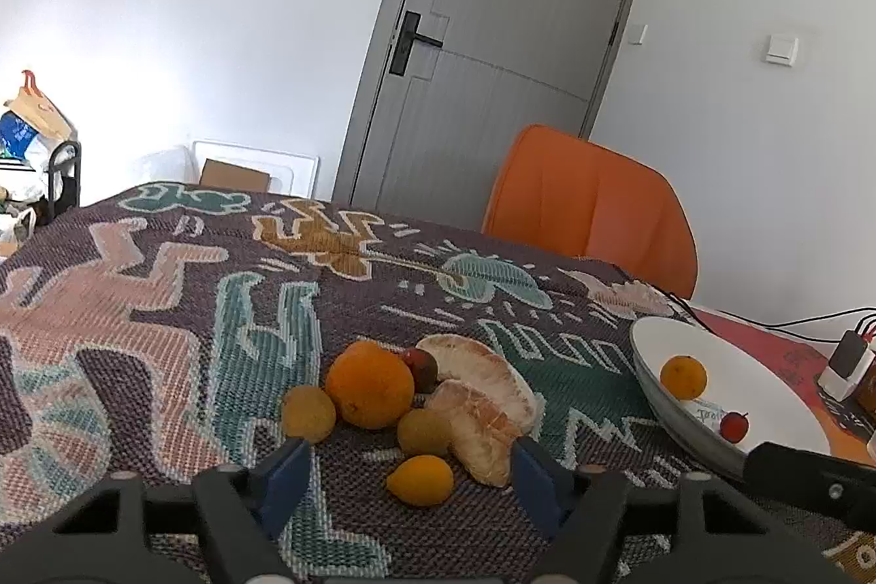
For someone behind the camera facing the same way, is the white plate at [743, 385] on their left-hand side?
=> no
Pulling the patterned cloth at [144, 338] to centre it in the picture: is the leading edge its right or left side?
=> right
